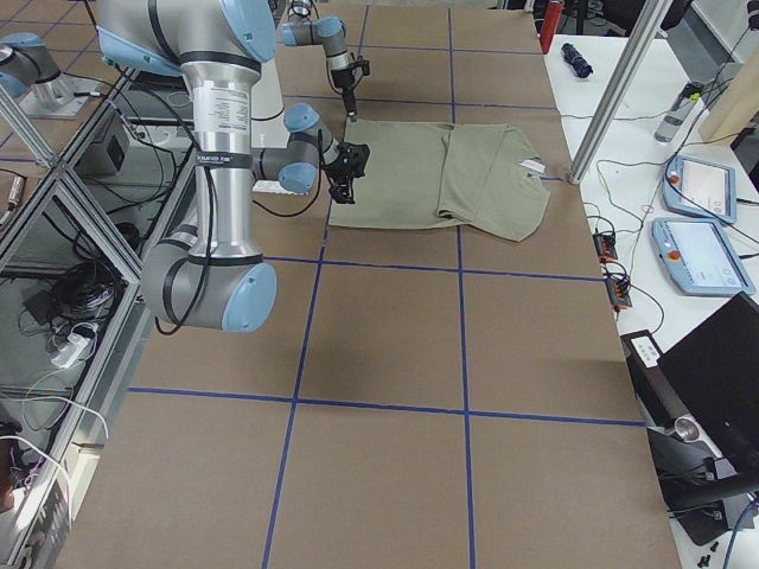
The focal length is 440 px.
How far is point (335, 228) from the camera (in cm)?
132.1
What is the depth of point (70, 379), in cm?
180.0
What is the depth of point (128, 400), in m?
1.019
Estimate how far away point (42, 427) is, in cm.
169.9
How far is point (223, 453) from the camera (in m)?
0.955
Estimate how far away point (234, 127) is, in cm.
65.1
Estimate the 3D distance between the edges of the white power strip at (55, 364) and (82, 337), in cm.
16.0
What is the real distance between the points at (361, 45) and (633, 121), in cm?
120.6
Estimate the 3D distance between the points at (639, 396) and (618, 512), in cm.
34.0
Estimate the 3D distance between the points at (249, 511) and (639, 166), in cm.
171.6
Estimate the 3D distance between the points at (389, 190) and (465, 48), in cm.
98.4
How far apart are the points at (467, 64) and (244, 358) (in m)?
1.529
